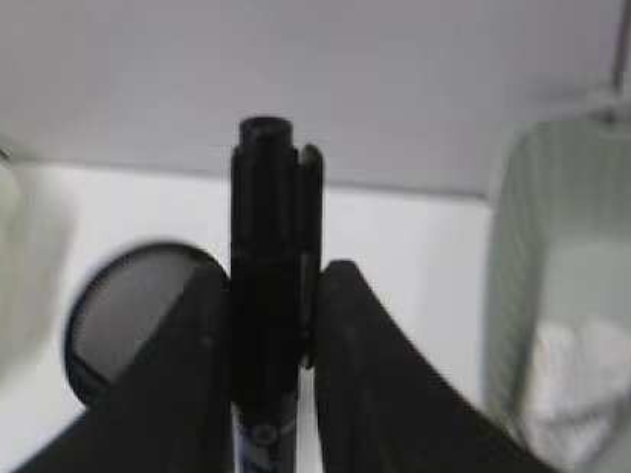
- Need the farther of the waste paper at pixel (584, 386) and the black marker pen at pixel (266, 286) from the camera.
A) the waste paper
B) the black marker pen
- A) the waste paper
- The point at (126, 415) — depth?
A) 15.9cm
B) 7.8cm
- B) 7.8cm
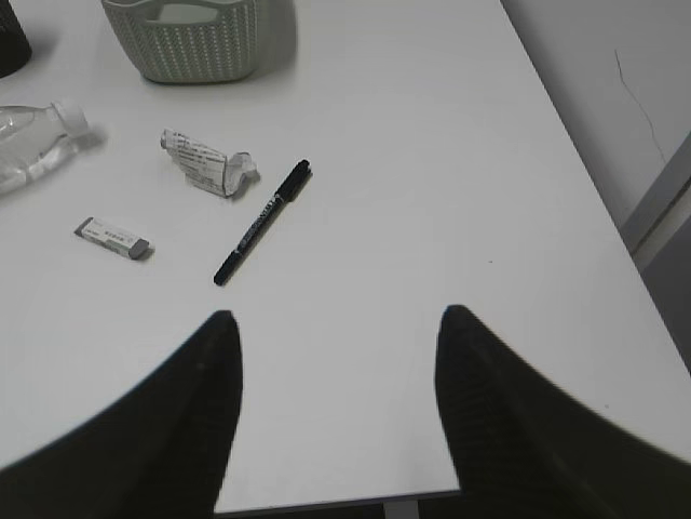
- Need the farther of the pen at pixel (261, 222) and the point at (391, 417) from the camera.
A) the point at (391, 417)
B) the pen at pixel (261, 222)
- B) the pen at pixel (261, 222)
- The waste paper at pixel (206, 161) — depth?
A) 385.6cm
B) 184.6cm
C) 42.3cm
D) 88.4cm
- C) 42.3cm
